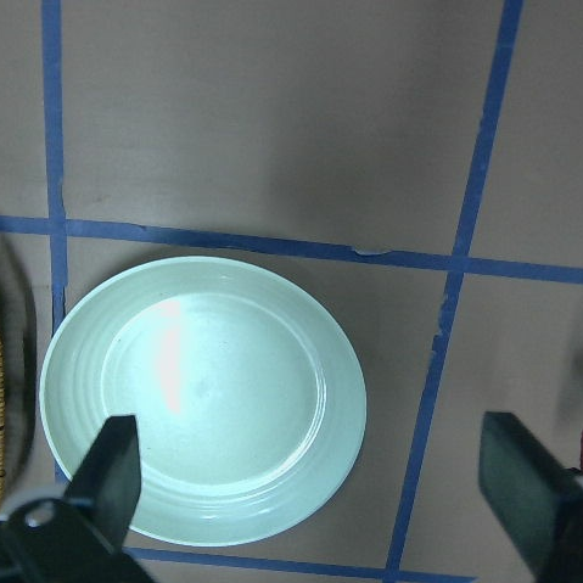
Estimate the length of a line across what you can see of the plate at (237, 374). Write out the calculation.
Actual size ≈ 19.5 cm
Opposite edges: (82, 299), (328, 498)
Apparent size = √((328 − 82)² + (498 − 299)²) = 316 px
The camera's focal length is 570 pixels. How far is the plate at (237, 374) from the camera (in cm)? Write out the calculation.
Distance from the camera = focal length × actual size ÷ apparent size = 570 × 19.5 ÷ 316 = 35.2 cm
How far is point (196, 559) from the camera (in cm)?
41.2
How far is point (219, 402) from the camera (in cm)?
36.3
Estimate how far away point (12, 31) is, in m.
0.300
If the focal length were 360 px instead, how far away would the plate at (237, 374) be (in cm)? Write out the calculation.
Distance from the camera = focal length × actual size ÷ apparent size = 360 × 19.5 ÷ 316 = 22.2 cm
